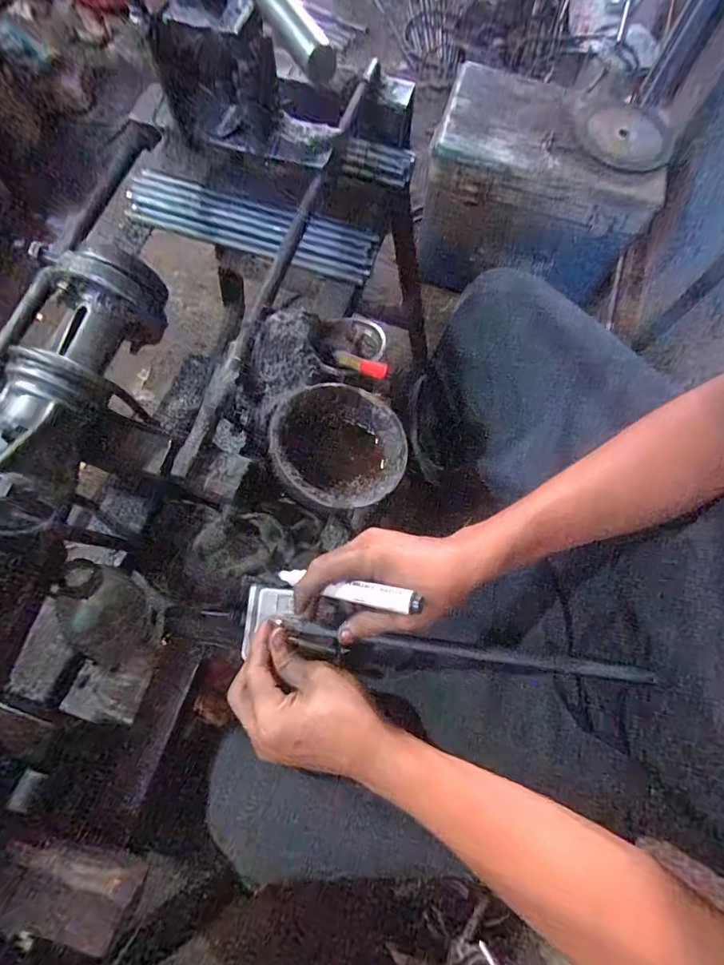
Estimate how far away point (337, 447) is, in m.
0.406
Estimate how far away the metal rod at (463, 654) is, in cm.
37.3
